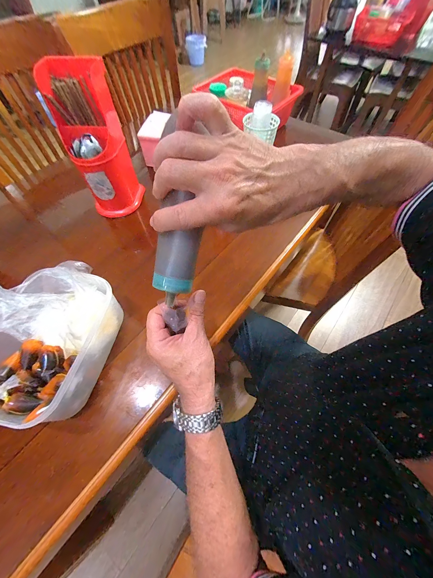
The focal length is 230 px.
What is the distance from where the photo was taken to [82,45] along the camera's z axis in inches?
26.30

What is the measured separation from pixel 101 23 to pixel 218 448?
43.13 inches

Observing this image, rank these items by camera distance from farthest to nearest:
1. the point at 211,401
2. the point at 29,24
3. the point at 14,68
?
the point at 14,68, the point at 29,24, the point at 211,401

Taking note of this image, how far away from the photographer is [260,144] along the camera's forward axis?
19.8cm

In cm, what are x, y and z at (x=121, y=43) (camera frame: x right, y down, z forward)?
(-30.0, -78.0, 71.6)

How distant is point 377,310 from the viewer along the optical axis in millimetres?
1214

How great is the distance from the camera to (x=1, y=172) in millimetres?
736

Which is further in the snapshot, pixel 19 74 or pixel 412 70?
pixel 412 70

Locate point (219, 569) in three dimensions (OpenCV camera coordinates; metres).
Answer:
(0.003, 0.286, 0.229)

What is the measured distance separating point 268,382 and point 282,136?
2.859 ft

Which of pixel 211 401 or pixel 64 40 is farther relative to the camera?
pixel 64 40

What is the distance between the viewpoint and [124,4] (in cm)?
65.2

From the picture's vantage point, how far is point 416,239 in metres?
0.271

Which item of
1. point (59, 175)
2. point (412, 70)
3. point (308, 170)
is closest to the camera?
point (308, 170)

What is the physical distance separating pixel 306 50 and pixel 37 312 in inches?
77.08

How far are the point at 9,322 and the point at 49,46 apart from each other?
0.736 meters

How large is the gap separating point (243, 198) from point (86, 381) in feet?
1.164

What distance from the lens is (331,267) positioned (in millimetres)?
855

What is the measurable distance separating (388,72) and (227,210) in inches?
93.68

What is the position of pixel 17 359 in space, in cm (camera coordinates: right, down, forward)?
(-30.7, 10.9, 34.8)

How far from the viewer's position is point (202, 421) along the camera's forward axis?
26.3 centimetres

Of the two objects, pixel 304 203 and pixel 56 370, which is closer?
pixel 304 203

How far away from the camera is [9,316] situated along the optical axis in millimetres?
330
